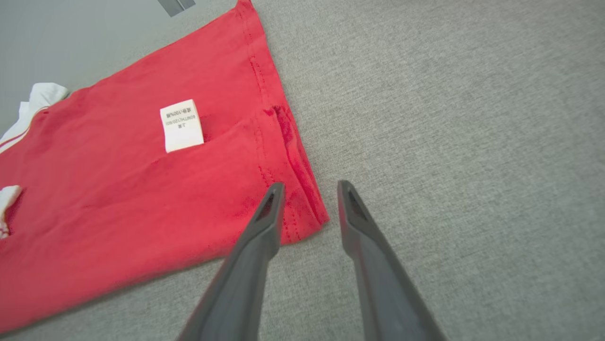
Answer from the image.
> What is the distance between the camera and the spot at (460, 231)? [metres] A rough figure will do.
Approximately 0.11m
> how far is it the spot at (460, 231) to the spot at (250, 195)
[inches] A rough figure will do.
Approximately 4in
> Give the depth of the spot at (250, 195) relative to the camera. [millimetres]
Approximately 141mm
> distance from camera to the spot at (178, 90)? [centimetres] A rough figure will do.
Approximately 21cm
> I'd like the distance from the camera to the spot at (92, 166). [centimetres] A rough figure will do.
Approximately 20cm
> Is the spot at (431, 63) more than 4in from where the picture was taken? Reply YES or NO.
YES
